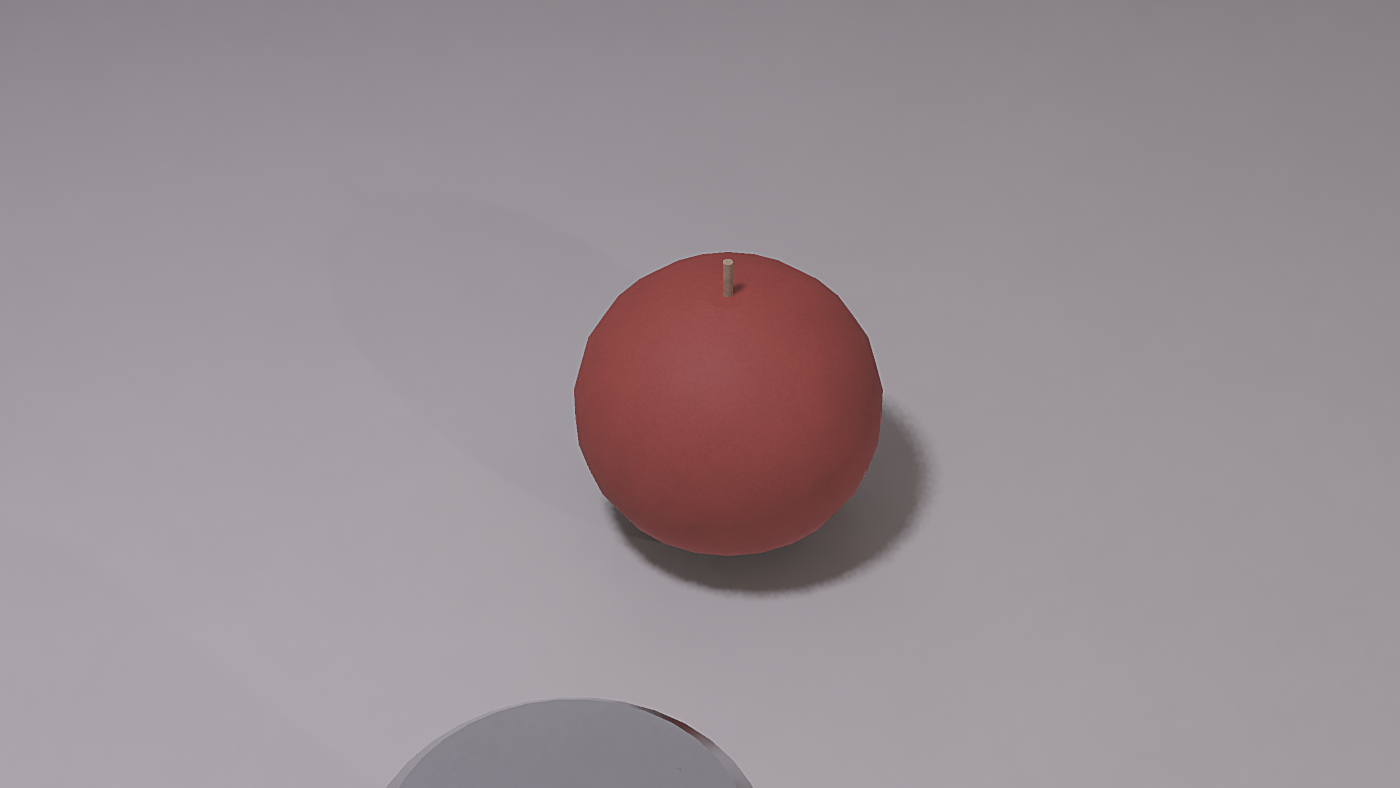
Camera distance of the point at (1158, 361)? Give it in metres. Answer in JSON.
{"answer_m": 0.706}
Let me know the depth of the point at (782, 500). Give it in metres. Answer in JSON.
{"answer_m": 0.611}
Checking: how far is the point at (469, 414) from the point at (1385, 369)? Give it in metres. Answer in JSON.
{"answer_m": 0.259}
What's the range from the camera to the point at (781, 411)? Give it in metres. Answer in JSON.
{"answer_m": 0.602}
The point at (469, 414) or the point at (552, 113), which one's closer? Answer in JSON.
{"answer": "point at (469, 414)"}
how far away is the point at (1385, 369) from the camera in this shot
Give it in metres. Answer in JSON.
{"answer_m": 0.702}
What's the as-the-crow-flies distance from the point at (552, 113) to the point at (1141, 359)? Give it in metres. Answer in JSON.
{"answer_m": 0.213}
